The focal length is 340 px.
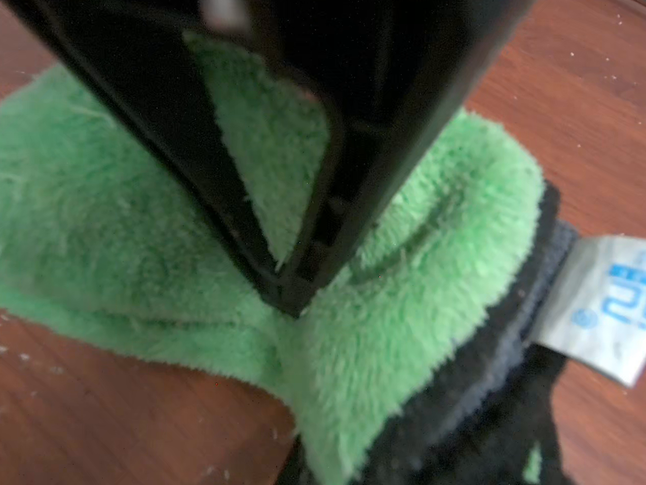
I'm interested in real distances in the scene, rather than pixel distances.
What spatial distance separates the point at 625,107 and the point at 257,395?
0.756 feet

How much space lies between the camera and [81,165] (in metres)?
0.081

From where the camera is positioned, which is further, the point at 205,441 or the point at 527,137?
the point at 527,137

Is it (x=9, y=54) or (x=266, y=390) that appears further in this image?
(x=9, y=54)

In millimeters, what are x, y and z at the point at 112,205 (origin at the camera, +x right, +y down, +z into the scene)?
(-45, -8, 81)

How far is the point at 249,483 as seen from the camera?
0.097 meters

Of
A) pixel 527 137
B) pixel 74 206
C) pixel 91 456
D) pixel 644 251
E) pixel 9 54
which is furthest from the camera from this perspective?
pixel 9 54

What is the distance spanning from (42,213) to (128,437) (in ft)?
0.200

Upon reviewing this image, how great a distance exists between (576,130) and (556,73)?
45 millimetres

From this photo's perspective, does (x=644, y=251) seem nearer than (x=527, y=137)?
Yes

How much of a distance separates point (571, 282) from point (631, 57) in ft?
0.783

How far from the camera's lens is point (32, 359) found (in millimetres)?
115

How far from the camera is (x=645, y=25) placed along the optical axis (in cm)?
21.4

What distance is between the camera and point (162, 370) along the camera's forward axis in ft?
0.366

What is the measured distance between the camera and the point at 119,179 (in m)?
0.081

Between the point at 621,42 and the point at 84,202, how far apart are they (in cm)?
30.2

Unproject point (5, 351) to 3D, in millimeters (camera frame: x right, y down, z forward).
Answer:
(-94, 30, 116)

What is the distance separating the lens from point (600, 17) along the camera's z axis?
21.6 cm

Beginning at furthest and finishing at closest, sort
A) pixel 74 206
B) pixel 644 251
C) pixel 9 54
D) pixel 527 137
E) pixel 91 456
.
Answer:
1. pixel 9 54
2. pixel 527 137
3. pixel 91 456
4. pixel 74 206
5. pixel 644 251

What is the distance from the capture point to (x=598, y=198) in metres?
0.141

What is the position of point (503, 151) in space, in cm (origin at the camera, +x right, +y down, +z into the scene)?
(3.5, -1.6, 6.1)

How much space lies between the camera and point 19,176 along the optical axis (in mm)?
82
